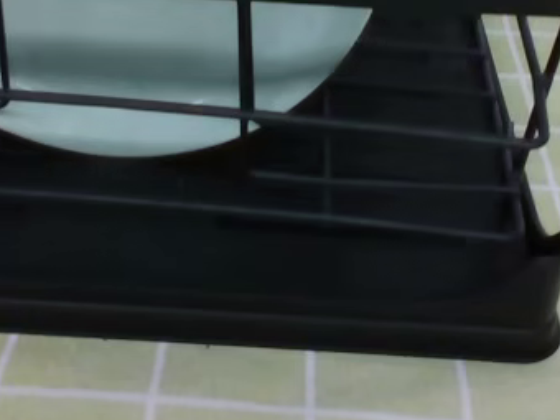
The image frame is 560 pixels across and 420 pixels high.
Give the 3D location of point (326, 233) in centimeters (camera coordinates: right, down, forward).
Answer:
(1.7, 0.8, 35.4)

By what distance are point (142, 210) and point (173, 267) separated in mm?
30

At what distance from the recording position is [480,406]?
31.3 cm

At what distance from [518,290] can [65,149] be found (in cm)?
16.9

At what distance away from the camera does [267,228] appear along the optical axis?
353mm

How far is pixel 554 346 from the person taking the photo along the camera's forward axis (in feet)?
1.095

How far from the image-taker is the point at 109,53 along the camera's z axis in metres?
0.362

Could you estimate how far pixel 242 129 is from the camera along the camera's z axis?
36.2 cm

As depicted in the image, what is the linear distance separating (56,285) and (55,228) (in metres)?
0.026

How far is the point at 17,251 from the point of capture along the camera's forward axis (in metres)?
0.332

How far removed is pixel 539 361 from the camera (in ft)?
1.082

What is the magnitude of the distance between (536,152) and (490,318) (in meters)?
0.106

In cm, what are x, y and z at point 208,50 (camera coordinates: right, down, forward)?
(-2.6, -5.8, 36.2)

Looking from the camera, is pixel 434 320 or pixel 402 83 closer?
pixel 434 320

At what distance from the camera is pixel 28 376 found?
0.988ft

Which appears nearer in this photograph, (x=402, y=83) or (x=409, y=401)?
(x=409, y=401)

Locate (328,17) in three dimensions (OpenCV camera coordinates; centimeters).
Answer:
(1.7, -6.7, 34.9)

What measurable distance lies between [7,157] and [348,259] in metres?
0.131

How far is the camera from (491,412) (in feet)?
1.025

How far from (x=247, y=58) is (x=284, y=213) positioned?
58 mm
